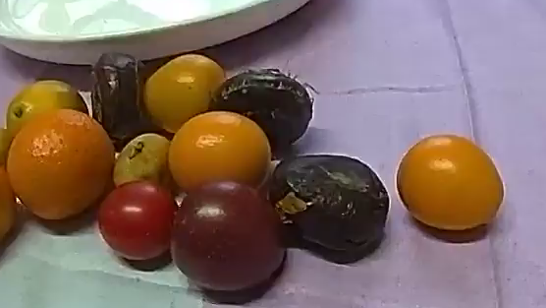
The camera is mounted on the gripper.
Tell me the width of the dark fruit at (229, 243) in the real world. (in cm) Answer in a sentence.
Width-wise, the dark fruit at (229, 243) comes in at 3.6 cm.
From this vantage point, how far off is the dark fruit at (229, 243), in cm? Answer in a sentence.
The dark fruit at (229, 243) appears at a camera distance of 19.1 cm.
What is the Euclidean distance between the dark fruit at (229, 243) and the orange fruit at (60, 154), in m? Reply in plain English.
Straight-line distance, the dark fruit at (229, 243) to the orange fruit at (60, 154): 0.083 m.
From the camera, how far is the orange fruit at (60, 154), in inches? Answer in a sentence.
From the lens, the orange fruit at (60, 154) is about 8.6 in away.
